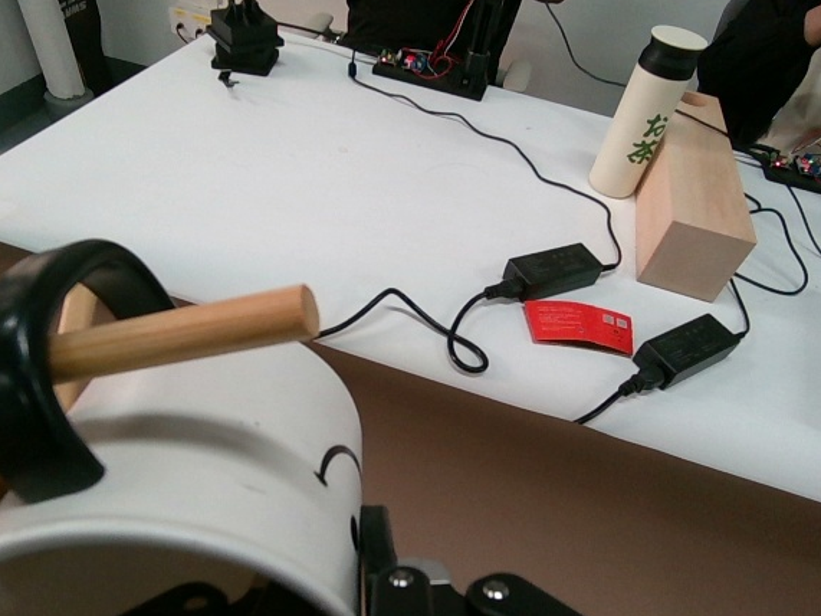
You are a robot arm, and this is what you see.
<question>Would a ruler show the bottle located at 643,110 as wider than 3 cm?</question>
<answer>yes</answer>
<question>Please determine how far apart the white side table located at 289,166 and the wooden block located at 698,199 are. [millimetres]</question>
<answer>509 mm</answer>
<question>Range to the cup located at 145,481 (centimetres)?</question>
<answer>10.6 cm</answer>
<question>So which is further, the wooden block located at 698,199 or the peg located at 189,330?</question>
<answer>the wooden block</answer>
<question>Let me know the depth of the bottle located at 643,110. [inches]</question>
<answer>28.2 in</answer>
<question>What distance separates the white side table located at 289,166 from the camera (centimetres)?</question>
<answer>74.3 cm</answer>
